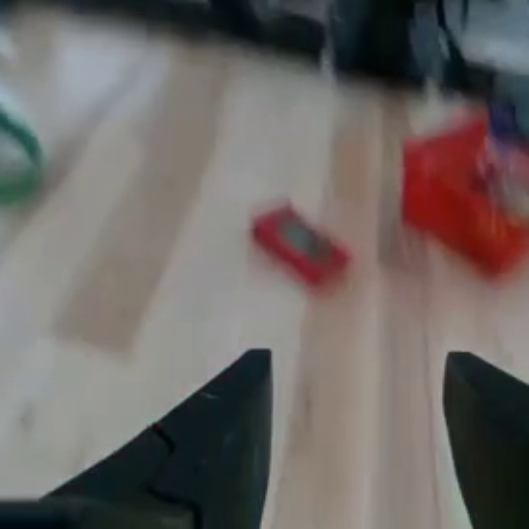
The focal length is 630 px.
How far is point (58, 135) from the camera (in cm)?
46.1
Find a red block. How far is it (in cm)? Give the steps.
Location: (301, 243)
Edge pixels: (258, 215), (338, 276)
Size in the image = sqrt((338 - 258)^2 + (276 - 215)^2) = 101 px
Real size: about 6.7 cm
Distance = focal length * real size / size in the image = 630 * 6.7 / 101 = 41.8 cm
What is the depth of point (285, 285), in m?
0.390
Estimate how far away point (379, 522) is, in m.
0.287
